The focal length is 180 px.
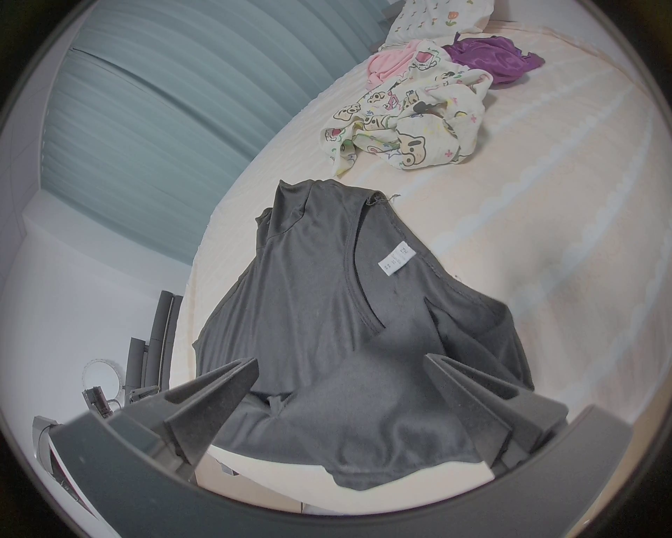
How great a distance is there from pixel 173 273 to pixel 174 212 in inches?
34.46

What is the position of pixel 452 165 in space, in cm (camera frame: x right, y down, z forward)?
(13.1, -11.6, 16.4)

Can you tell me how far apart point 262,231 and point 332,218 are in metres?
0.17

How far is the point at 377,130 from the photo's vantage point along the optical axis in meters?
0.21

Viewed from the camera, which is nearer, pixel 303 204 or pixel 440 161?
pixel 440 161

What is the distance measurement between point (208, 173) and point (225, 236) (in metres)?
1.25

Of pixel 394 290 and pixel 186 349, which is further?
pixel 186 349

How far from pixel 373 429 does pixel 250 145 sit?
1.75 m

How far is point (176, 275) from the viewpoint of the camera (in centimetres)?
193.7

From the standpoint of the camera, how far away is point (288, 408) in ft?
0.52

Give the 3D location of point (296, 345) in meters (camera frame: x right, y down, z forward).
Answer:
(-0.045, 0.089, 0.200)

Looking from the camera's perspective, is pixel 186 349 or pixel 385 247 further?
pixel 186 349

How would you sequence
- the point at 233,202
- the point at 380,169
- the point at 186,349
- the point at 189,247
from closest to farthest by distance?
the point at 380,169 → the point at 186,349 → the point at 233,202 → the point at 189,247

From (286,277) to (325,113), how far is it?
0.61 meters

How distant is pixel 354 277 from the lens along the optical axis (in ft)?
0.60

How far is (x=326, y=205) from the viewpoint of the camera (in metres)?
0.26

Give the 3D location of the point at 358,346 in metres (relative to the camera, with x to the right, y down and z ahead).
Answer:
(0.020, 0.069, 0.154)

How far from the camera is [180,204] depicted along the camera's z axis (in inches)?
57.45

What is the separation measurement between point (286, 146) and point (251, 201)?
26.6 cm

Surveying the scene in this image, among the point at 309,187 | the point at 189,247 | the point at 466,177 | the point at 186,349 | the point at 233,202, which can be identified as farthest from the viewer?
the point at 189,247

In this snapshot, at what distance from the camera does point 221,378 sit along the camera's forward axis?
0.207ft

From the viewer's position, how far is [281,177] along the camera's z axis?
18.53 inches

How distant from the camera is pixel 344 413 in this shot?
0.13 meters
